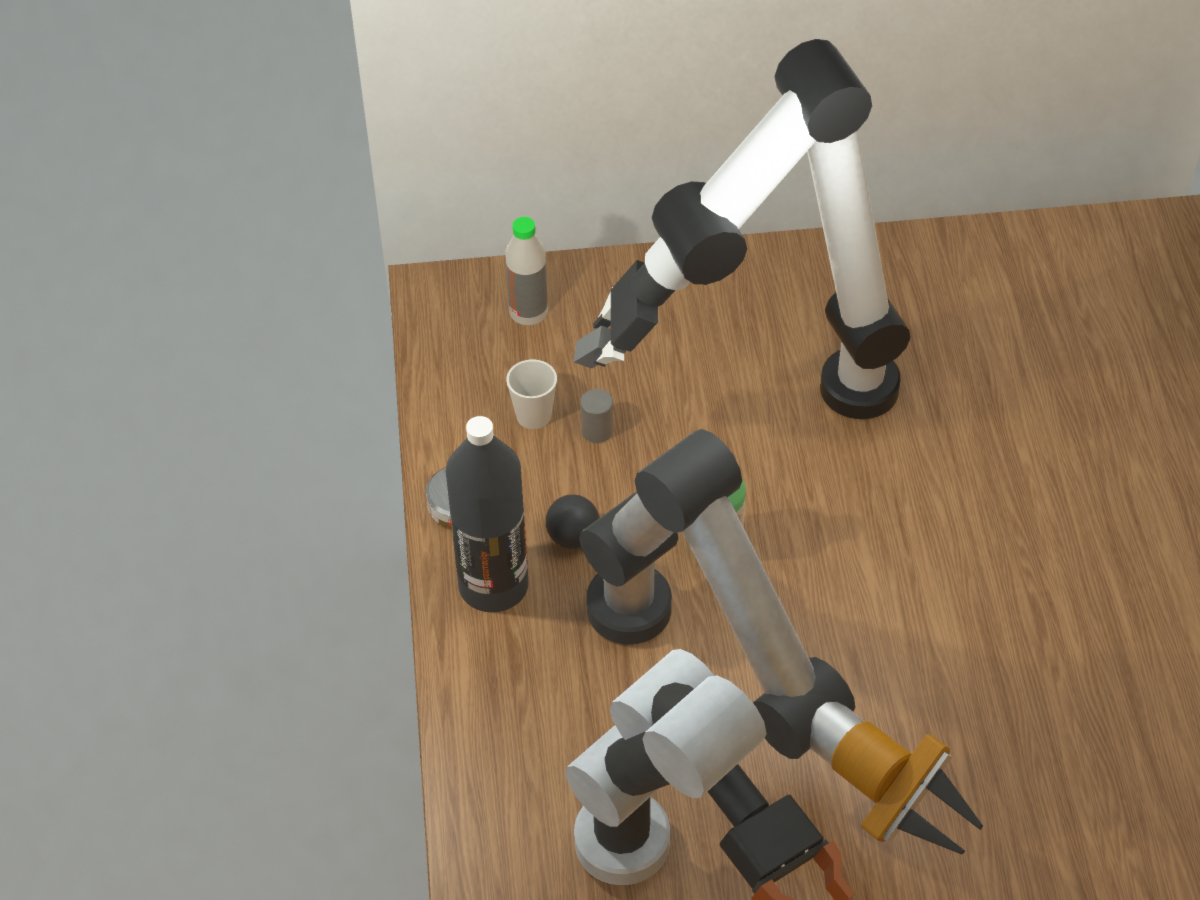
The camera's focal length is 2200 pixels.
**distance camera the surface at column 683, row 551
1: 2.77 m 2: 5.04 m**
1: 2.77 m

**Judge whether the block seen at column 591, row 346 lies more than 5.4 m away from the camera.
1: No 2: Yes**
1: No

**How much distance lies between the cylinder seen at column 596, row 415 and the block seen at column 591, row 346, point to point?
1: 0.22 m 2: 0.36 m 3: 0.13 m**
1: 0.22 m

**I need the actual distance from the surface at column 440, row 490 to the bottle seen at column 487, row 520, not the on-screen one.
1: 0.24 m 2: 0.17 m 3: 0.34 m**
1: 0.24 m

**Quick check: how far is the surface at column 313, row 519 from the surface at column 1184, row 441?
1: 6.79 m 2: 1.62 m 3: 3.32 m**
2: 1.62 m

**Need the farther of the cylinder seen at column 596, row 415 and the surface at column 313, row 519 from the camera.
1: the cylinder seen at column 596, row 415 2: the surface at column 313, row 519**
2: the surface at column 313, row 519

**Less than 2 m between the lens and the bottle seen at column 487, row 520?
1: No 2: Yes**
1: No

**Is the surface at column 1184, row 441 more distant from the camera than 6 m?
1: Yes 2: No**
2: No

